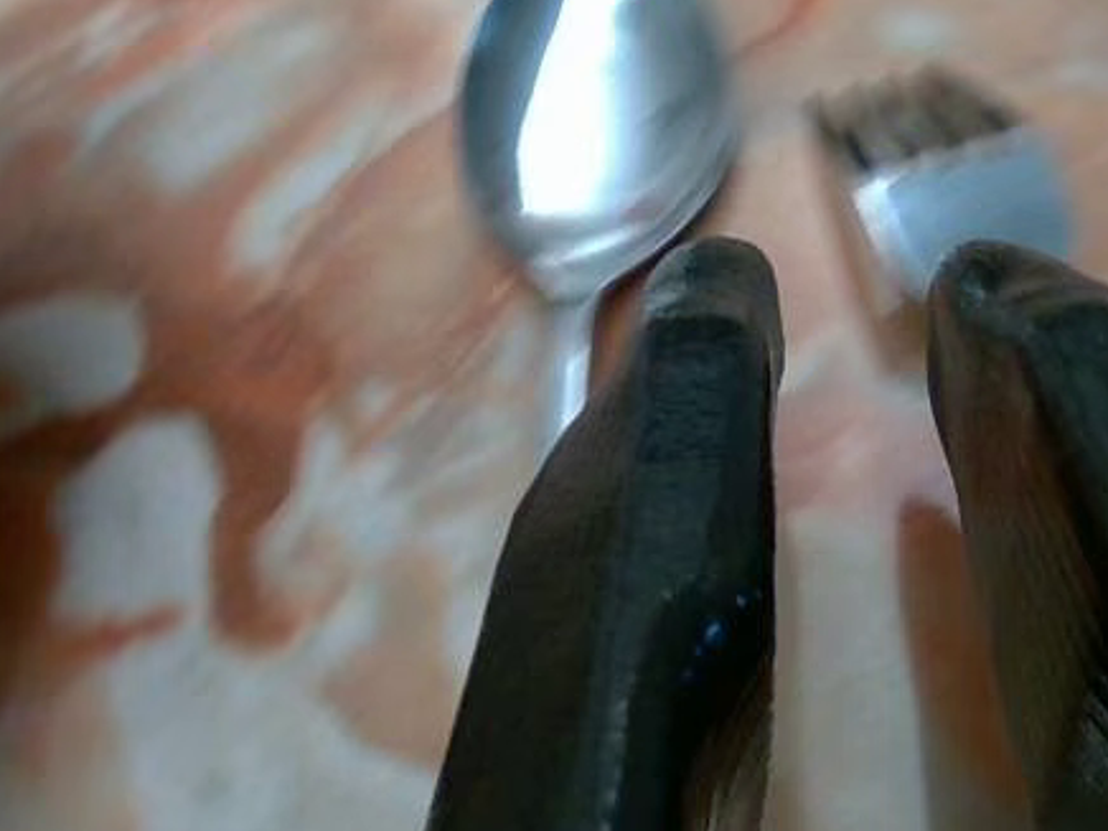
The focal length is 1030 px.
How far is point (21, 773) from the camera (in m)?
0.110
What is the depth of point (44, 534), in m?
0.128
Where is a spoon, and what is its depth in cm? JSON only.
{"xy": [593, 90], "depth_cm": 13.3}
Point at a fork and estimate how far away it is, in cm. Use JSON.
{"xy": [949, 181], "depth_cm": 13.1}
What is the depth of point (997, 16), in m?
0.165
